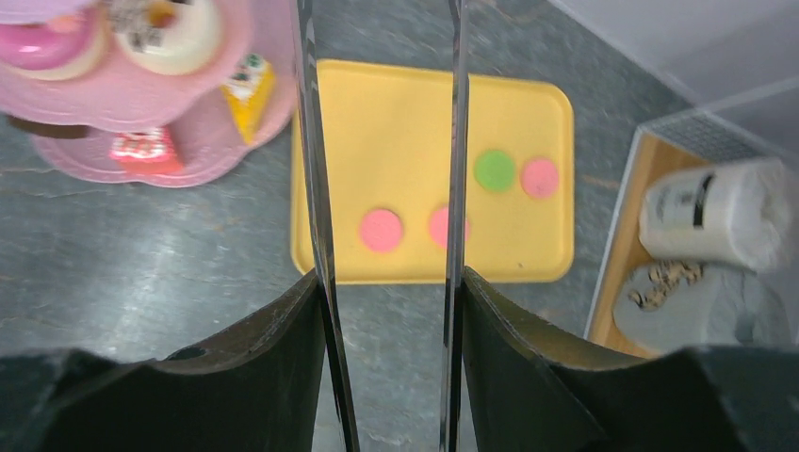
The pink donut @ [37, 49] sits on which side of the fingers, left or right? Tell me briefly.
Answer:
My answer: left.
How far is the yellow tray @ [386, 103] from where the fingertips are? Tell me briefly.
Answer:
Estimated at 30.9cm.
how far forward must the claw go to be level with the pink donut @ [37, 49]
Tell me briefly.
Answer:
Something like 15.6cm.
